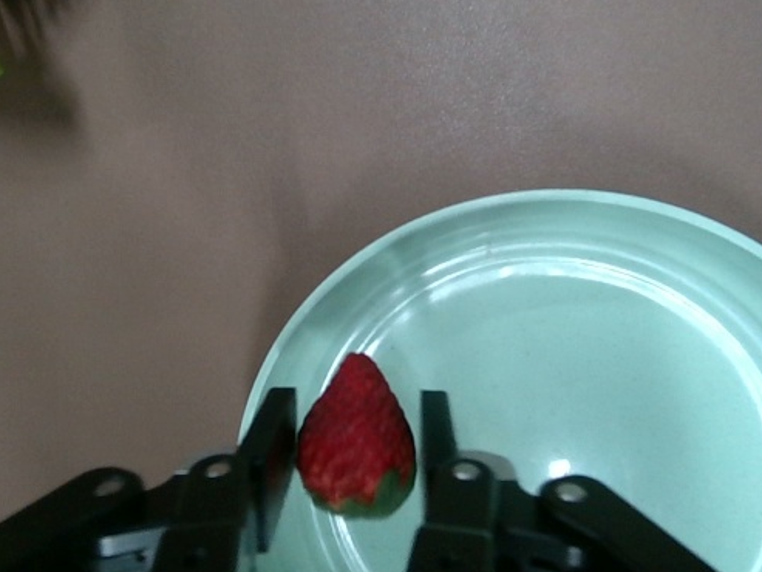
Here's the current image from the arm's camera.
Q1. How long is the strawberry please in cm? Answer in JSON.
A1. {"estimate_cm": 3.9}

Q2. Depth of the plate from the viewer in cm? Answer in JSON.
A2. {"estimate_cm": 18.8}

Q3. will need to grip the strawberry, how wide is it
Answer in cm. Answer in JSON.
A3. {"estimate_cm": 2.7}

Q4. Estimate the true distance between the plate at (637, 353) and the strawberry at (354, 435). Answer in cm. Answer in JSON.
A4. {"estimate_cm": 10.0}

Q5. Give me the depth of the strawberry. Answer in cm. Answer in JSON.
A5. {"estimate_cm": 13.6}

